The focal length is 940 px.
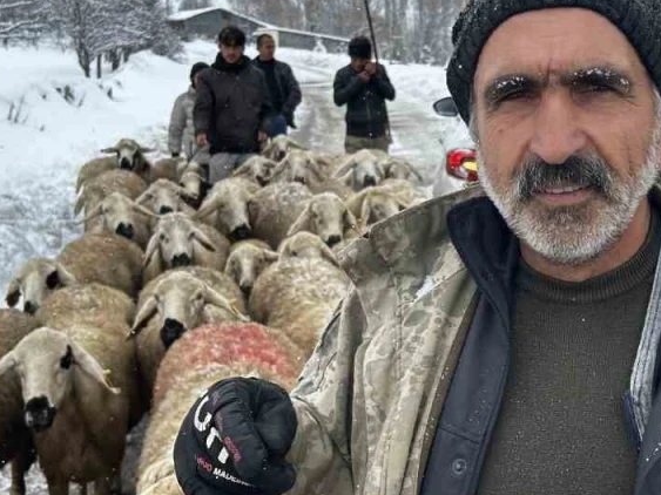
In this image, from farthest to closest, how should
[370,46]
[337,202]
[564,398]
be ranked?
[370,46] > [337,202] > [564,398]

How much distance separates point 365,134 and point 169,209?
3452mm

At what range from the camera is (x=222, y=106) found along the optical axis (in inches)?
422

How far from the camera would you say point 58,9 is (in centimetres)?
3089

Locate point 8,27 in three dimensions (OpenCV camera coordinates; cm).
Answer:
(-712, -491, 2227)

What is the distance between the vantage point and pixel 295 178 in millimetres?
11095

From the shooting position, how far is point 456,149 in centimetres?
807

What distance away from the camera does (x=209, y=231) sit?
28.1 ft

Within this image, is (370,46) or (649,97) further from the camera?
(370,46)

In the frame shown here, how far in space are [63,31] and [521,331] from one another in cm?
3205

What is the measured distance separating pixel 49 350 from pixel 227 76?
550cm

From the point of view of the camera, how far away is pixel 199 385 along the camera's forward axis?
4741 mm

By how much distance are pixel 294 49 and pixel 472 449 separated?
65.3 metres

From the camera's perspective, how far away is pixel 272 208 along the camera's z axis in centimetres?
964

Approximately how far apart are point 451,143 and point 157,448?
537 centimetres

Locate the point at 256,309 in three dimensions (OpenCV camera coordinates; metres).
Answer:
(-0.53, 0.46, 7.00)

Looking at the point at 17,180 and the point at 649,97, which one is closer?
the point at 649,97

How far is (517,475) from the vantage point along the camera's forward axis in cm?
155

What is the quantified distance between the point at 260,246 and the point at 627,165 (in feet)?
21.5

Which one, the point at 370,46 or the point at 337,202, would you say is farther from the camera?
the point at 370,46

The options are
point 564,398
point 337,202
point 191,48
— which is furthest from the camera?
point 191,48

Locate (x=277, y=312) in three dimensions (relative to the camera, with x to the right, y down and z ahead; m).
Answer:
(-0.36, 0.46, 6.66)

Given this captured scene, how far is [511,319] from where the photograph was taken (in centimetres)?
168
